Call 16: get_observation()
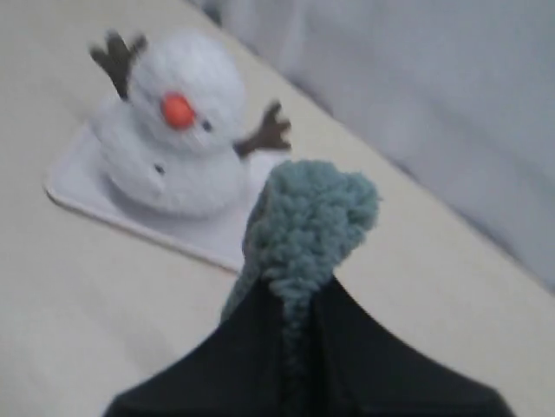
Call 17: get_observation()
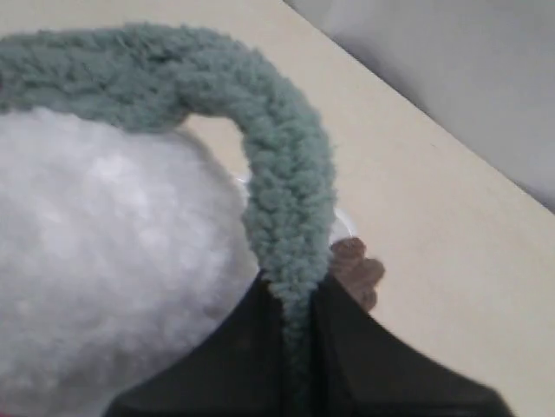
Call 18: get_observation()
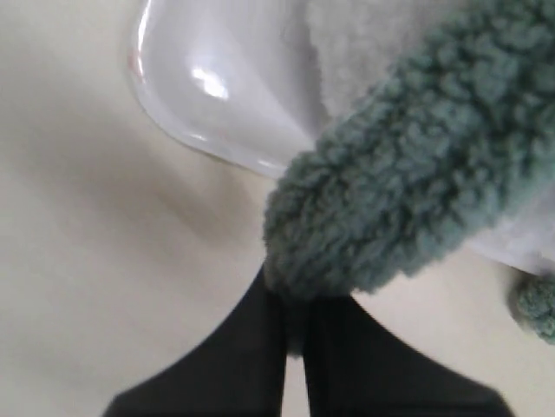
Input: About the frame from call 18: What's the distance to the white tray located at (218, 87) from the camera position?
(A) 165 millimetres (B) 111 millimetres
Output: (A)
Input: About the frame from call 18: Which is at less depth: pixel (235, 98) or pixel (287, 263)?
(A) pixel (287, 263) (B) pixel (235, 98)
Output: (A)
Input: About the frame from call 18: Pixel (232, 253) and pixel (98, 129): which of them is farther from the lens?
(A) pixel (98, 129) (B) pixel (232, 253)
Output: (B)
